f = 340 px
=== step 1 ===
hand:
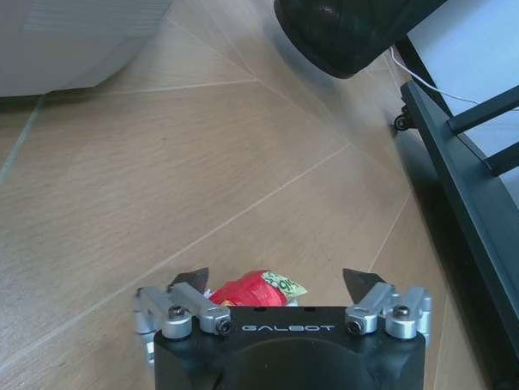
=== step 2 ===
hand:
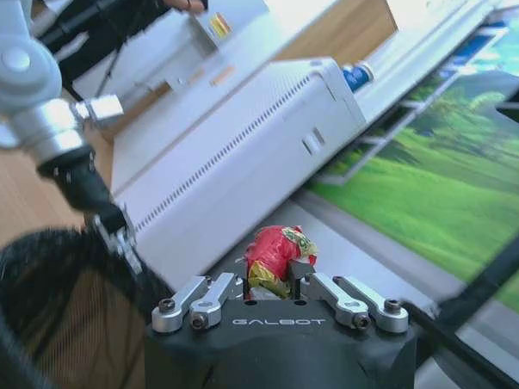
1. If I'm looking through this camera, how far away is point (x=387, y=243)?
Point (x=387, y=243) sits about 108.5 centimetres away.
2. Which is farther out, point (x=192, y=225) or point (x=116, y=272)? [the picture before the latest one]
The more distant is point (x=192, y=225).
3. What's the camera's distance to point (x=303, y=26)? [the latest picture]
Its depth is about 166.4 centimetres.
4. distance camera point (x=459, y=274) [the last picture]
Close to 87.9 centimetres.
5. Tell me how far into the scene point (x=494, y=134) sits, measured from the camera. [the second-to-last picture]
It's about 101.4 centimetres away.
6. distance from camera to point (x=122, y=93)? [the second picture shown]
313.9 centimetres.
